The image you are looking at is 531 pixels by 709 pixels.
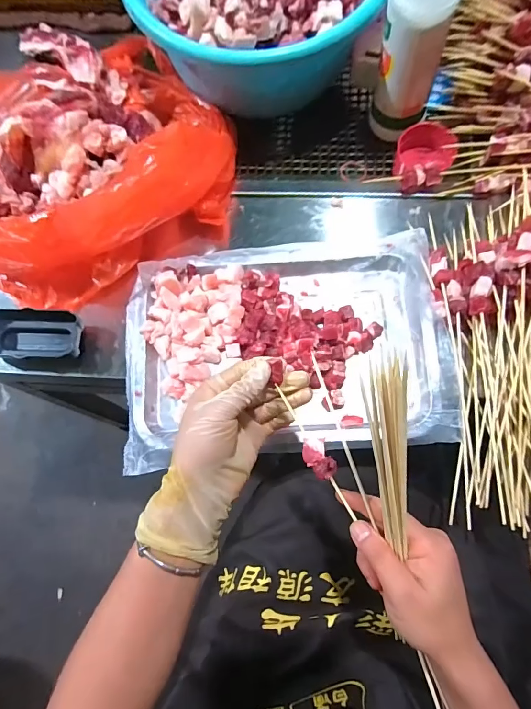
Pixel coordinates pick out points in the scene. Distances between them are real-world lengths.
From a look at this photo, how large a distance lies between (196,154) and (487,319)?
331mm

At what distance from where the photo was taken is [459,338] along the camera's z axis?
15.09 inches

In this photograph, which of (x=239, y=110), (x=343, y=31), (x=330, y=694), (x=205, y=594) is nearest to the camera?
(x=330, y=694)

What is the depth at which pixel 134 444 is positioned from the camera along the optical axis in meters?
0.37

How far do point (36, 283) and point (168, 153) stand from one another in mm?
198

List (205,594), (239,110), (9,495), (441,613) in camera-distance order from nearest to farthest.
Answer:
(441,613), (205,594), (239,110), (9,495)

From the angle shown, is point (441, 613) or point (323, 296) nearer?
point (441, 613)

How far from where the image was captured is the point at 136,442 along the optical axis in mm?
372

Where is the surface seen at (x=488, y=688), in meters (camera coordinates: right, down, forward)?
(0.150, 0.224, 0.211)

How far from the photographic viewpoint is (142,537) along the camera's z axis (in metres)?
0.26

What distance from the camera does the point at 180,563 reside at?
25.3 centimetres

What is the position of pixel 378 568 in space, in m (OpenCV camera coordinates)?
(0.079, 0.149, 0.237)

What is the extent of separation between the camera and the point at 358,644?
1.028 ft

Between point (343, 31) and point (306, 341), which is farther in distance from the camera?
point (343, 31)

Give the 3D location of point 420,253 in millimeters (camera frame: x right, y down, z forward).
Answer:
(162, -97, 419)

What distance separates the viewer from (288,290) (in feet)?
1.44

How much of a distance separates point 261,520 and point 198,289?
264mm

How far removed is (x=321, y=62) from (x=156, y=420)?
0.42 m

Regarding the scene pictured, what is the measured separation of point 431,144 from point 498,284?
0.678ft

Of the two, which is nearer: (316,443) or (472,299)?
(316,443)

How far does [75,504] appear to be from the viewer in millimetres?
910

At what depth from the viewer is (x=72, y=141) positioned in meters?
0.46

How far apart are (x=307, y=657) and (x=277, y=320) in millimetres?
329
